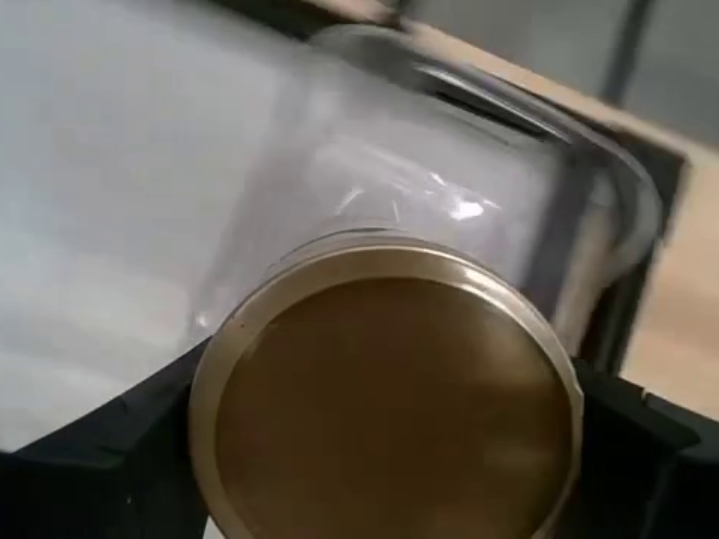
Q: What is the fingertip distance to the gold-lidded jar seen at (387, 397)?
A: 1.3 in.
